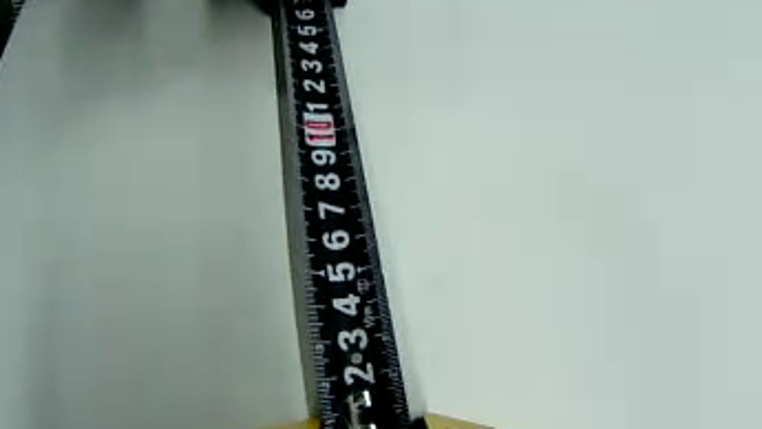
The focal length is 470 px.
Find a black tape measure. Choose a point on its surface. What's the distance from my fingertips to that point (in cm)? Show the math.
Where the fingertips would meet: at (370, 414), depth: about 12.5 cm
Black tape measure: at (347, 328), depth: about 12.7 cm
Ahead = object depth - fingertip depth = 12.7 - 12.5 = 0.2 cm
Right of the fingertips: about -0.7 cm
Down from the fingertips: about -2.6 cm
Distance = sqrt(ahead^2 + right^2 + down^2) = sqrt(0.2^2 + (-0.7)^2 + (-2.6)^2) = 2.7 cm
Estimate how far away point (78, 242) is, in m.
0.152
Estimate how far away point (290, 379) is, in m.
0.134
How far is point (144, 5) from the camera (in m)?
0.205
